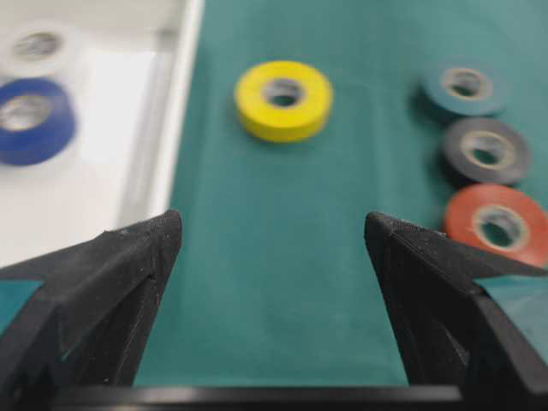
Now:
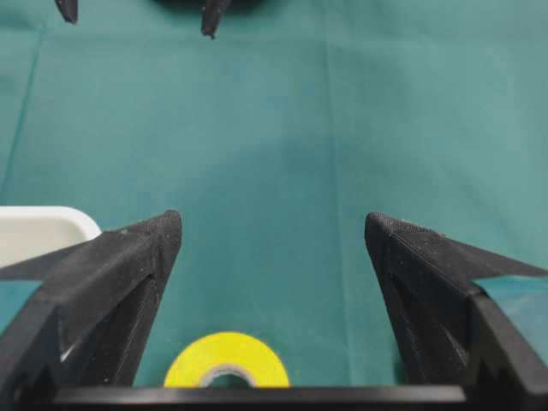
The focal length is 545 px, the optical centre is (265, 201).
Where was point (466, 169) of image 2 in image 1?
out of view
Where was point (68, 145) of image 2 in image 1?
out of view
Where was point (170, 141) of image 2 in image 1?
out of view
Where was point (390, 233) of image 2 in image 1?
on the gripper
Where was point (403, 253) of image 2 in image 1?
on the gripper
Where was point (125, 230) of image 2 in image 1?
on the gripper
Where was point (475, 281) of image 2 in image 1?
on the gripper
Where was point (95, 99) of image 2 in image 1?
out of view
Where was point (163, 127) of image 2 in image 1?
out of view
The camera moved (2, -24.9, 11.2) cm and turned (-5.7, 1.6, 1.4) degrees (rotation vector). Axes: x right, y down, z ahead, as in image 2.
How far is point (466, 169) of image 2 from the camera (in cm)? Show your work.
In image 1: out of view, so can't triangulate
Depth ≈ 42.5 cm
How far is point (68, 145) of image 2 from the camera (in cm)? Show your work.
In image 1: out of view, so can't triangulate
Depth ≈ 42.0 cm
